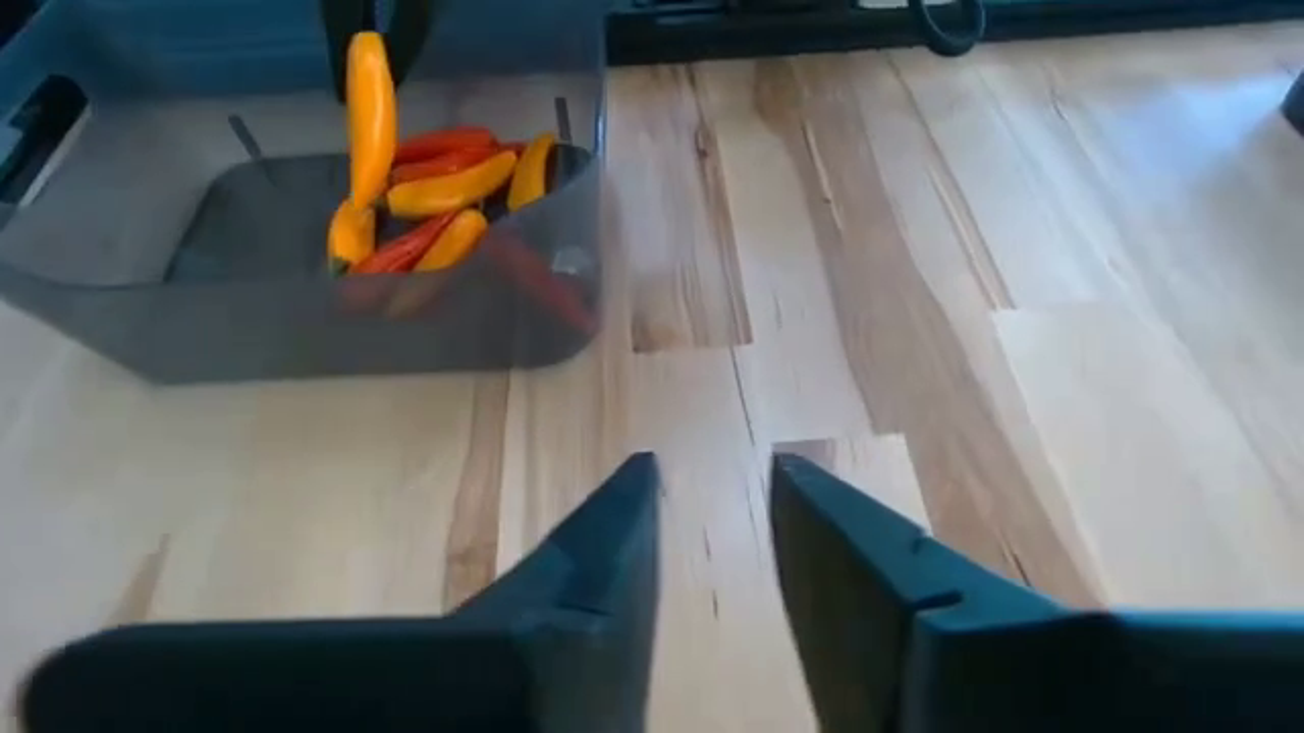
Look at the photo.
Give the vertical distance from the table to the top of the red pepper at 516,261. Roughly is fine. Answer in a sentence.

Its top is 6cm up.

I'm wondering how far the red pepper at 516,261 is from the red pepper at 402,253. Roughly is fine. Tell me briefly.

About 9cm.

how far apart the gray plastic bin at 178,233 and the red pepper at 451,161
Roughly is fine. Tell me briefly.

Best guess: 12cm.

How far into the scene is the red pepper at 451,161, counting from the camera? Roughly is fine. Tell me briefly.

Close to 28cm.

